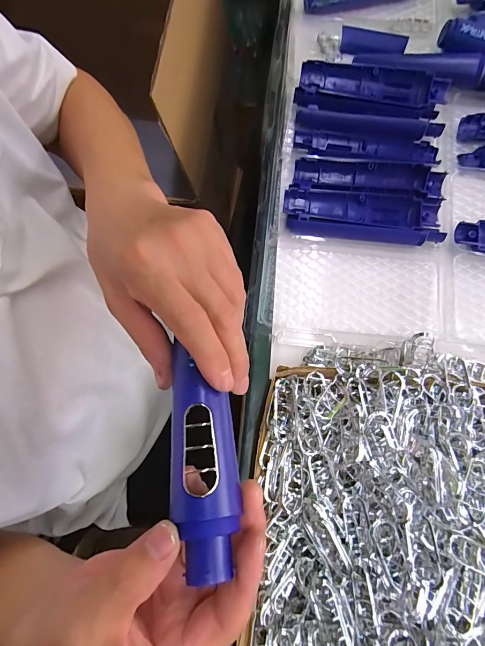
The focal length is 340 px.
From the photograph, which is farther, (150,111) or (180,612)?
(150,111)

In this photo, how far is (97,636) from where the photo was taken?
0.16 meters

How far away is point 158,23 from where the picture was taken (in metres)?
0.61

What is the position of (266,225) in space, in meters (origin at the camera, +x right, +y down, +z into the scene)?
(0.027, -0.102, 0.382)

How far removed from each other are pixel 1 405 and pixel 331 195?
370mm

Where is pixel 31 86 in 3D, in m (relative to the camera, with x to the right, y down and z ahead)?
(-0.175, -0.195, 0.313)

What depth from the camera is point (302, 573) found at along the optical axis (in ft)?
0.92

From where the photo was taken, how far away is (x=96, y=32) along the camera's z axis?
649 mm

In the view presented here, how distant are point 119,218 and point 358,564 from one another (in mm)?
322

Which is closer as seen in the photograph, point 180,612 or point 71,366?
point 180,612

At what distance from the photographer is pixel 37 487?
301 millimetres

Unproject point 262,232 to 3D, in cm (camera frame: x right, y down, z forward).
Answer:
(2.4, -9.5, 38.2)

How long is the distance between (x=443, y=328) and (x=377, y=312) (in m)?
0.07

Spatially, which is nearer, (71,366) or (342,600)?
(342,600)

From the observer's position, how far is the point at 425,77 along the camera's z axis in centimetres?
40.7

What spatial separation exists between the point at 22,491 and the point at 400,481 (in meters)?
0.32

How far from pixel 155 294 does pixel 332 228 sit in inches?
9.75

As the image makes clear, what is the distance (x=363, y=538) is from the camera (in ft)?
0.89

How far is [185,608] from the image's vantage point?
0.18 m

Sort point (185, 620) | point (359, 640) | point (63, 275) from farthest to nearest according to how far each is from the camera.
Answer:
point (63, 275), point (359, 640), point (185, 620)

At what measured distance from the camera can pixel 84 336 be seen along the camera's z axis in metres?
0.34

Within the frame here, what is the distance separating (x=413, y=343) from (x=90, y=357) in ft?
1.02

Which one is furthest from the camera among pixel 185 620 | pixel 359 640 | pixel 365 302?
pixel 365 302
